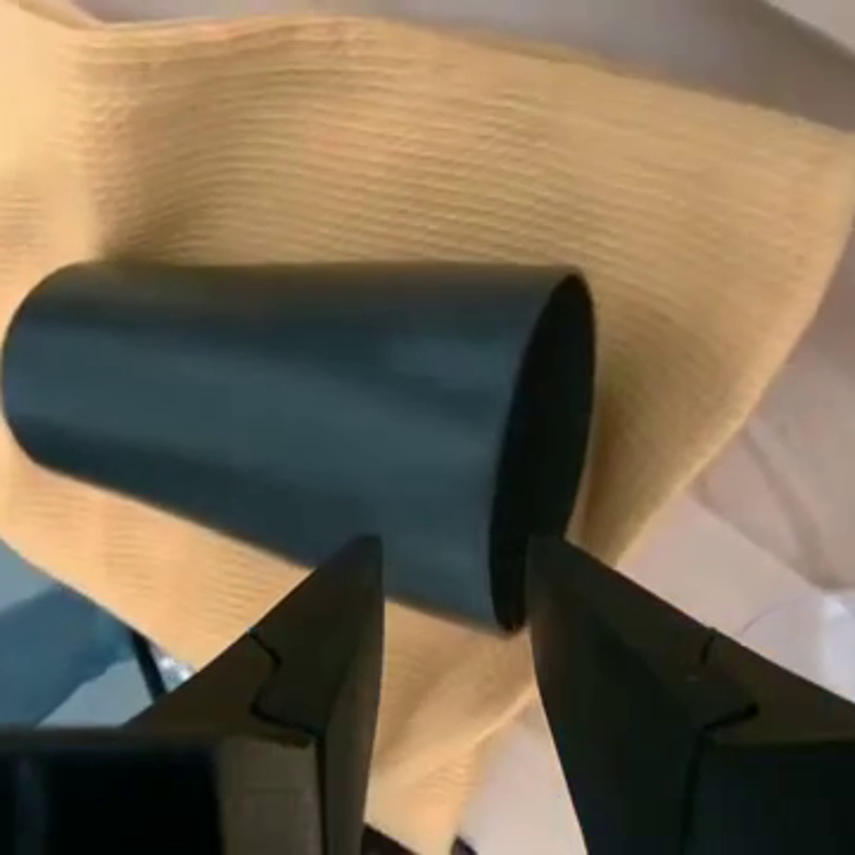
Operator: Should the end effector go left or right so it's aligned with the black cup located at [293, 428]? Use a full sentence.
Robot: The black cup located at [293, 428] is positioned to the gripper's left.
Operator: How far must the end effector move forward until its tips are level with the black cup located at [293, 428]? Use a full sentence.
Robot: The black cup located at [293, 428] lies ahead of the gripper tips, along the gripper axis, by 4.1 centimeters.
